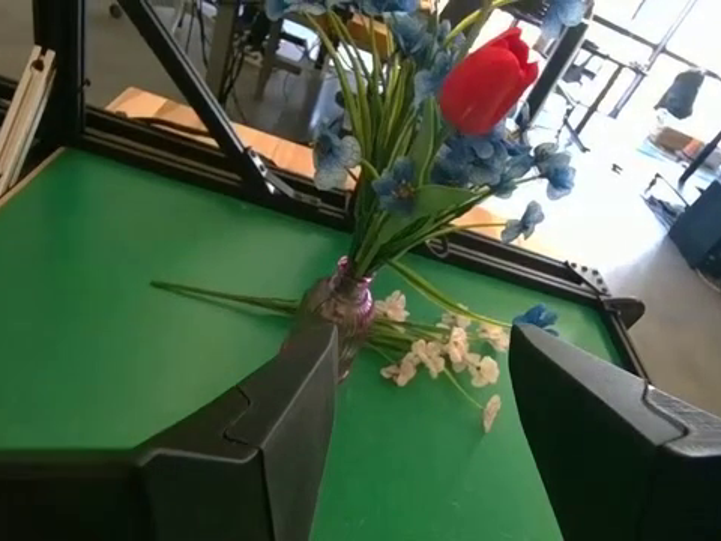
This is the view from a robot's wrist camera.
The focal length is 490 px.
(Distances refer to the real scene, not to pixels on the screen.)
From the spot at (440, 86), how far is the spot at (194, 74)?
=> 37.5 cm.
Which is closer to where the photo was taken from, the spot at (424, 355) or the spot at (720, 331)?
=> The spot at (424, 355).
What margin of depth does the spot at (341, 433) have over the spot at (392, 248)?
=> 8.6 cm.
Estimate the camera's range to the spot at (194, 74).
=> 51.6 cm.
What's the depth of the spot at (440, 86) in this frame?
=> 23.0 cm.
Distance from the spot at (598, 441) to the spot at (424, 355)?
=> 40.5 cm.
